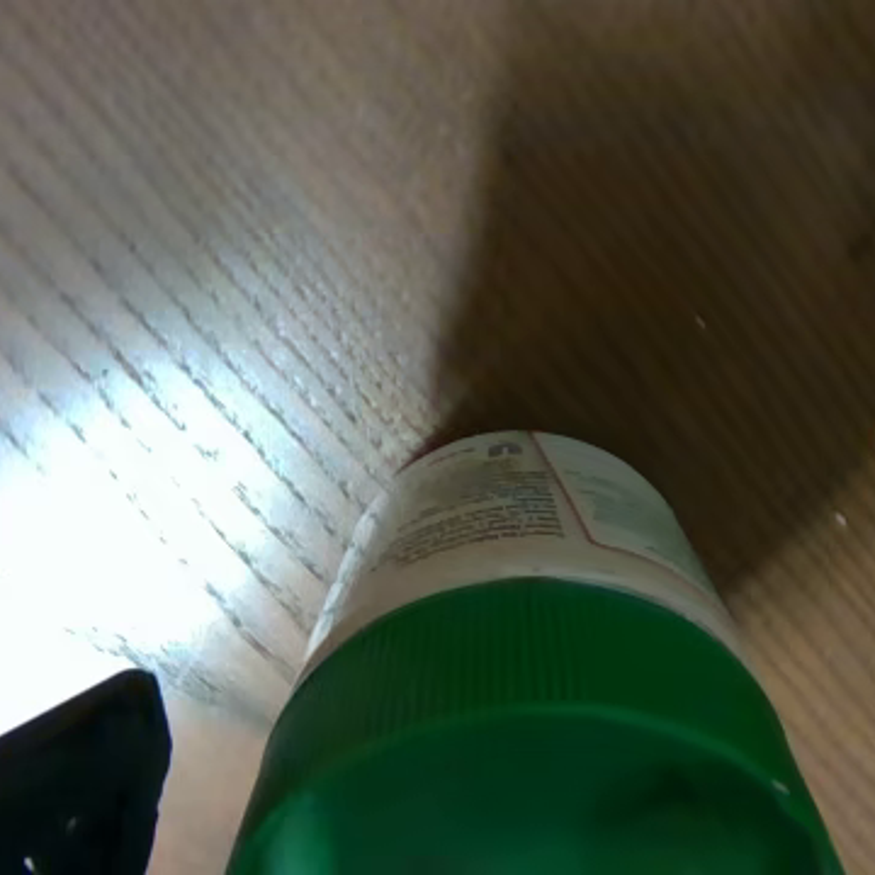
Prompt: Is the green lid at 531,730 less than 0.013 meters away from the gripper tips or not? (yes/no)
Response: No

